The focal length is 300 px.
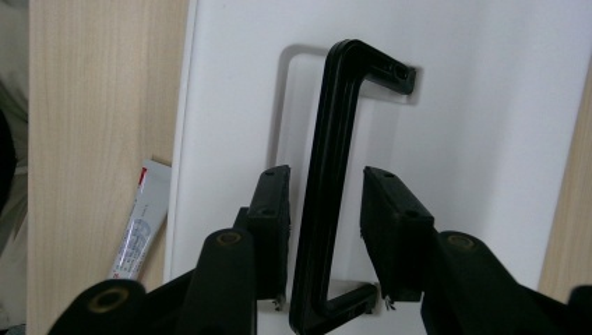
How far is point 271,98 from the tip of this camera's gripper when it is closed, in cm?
4.0

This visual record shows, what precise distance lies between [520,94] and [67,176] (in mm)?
304

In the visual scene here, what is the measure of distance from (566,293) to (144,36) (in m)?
0.50

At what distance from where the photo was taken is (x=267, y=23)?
0.371ft

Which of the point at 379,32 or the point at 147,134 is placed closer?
the point at 379,32

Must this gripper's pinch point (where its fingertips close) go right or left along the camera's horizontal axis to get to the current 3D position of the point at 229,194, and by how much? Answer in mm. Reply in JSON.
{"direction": "left", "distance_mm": 35}

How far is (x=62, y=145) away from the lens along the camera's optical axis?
23.8 centimetres

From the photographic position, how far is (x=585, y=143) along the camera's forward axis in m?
0.32

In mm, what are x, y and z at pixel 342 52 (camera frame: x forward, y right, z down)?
(87, 14, -33)

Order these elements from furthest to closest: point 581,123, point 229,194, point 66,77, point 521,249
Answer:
point 581,123 > point 66,77 > point 521,249 > point 229,194

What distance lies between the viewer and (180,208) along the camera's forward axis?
0.12m

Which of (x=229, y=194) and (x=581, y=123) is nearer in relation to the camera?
(x=229, y=194)

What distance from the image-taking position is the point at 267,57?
0.377 ft

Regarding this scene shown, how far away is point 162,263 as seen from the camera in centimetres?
26.2

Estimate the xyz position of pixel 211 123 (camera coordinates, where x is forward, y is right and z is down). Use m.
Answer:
(0.114, -0.031, -0.017)

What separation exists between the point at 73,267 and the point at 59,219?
4.2 centimetres

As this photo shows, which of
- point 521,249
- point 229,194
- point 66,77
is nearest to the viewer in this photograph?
point 229,194

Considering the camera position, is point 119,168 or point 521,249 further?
point 119,168

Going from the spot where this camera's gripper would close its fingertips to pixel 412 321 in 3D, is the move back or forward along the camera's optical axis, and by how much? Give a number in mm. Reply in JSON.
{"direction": "forward", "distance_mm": 26}

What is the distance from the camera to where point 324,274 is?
91mm

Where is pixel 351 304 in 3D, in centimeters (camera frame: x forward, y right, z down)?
(12.1, 2.2, 5.5)

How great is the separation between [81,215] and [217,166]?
0.20m

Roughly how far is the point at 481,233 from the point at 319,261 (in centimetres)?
9.2

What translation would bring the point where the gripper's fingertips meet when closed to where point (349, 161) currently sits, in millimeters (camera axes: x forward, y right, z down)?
(14, 14, -11)

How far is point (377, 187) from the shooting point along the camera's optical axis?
87mm

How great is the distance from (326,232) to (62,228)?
0.26m

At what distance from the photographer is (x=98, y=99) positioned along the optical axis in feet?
0.78
